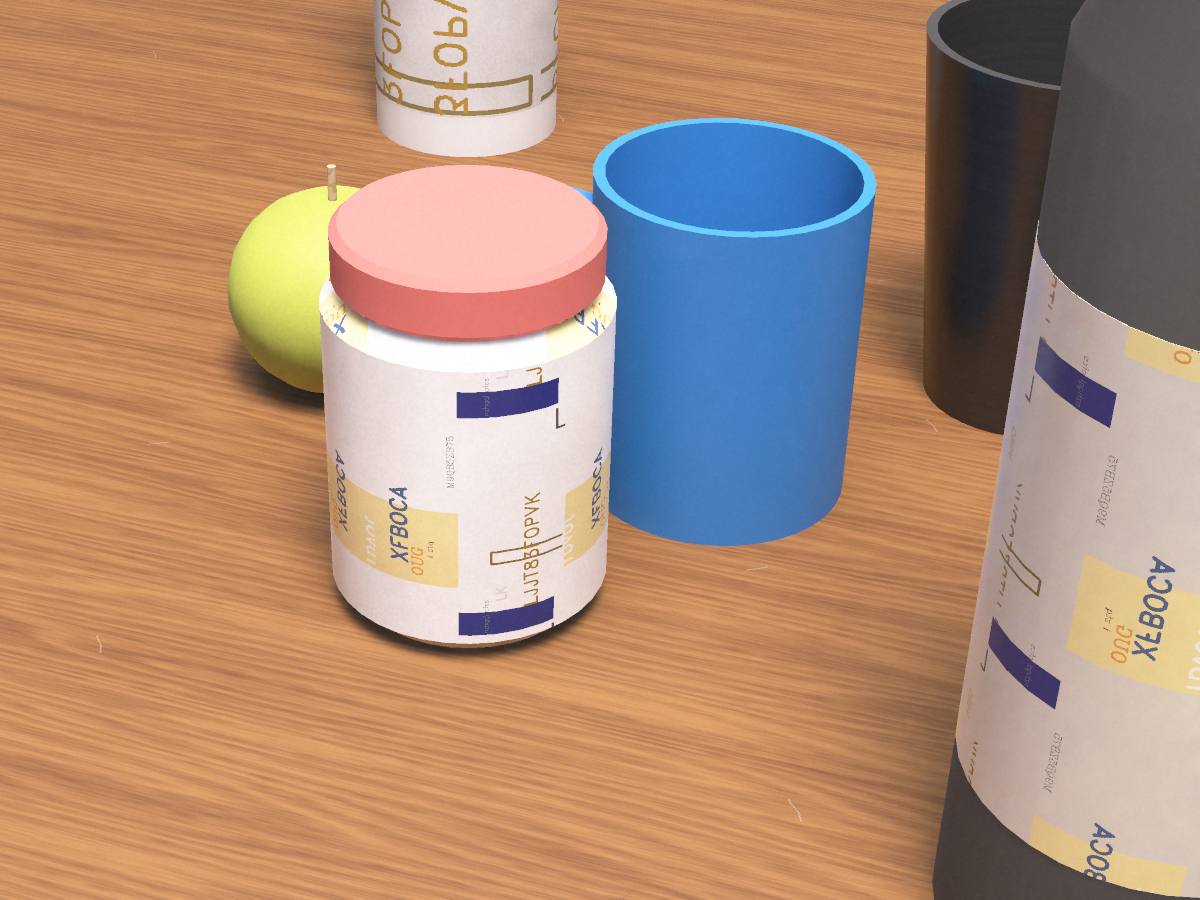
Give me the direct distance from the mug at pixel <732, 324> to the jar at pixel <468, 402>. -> The distance is about 8.0cm.
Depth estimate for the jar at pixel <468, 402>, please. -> Approximately 44.0cm.
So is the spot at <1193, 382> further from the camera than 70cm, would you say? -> no
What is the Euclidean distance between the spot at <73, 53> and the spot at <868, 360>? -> ~37.0cm
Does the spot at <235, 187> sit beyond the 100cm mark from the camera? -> no
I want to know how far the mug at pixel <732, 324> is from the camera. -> Depth: 48.8cm.
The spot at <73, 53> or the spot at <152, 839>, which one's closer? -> It's the spot at <152, 839>.
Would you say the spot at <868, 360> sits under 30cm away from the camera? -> no
